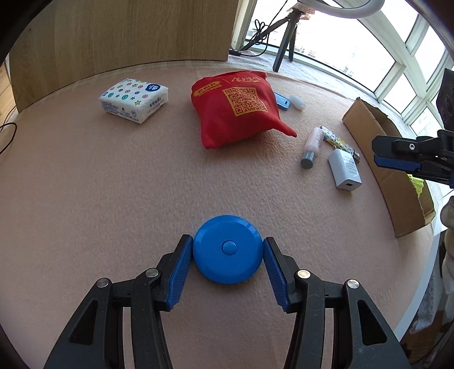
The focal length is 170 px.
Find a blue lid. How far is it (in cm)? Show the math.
Pixel: (227, 249)
Endpoints: (193, 253), (262, 245)
Span in the image = sqrt((262 - 193)^2 + (253 - 245)^2) = 69 px
Physical span ≈ 4.7 cm
Depth = focal length * physical span / span in the image = 170 * 4.7 / 69 = 11.6 cm
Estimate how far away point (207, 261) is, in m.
0.109
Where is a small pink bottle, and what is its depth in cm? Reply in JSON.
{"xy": [311, 150], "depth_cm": 18.0}
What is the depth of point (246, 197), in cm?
15.3
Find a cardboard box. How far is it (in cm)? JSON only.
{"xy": [365, 123], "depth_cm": 22.1}
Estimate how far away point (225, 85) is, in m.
0.157
